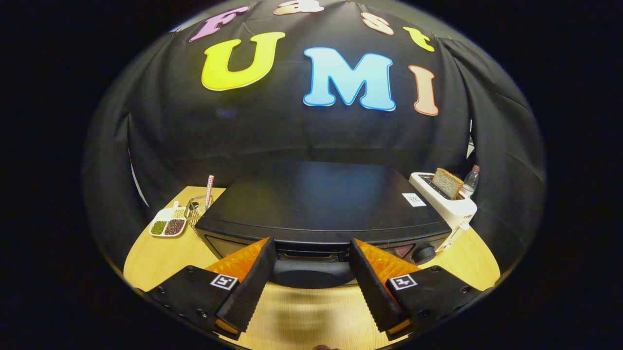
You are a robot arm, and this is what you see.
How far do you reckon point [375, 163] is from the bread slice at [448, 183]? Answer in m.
0.34 m
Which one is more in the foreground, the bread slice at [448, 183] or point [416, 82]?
The bread slice at [448, 183]
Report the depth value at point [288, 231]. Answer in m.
0.15 m
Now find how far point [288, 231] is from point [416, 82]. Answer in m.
0.80 m
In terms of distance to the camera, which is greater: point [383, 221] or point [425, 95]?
Point [425, 95]
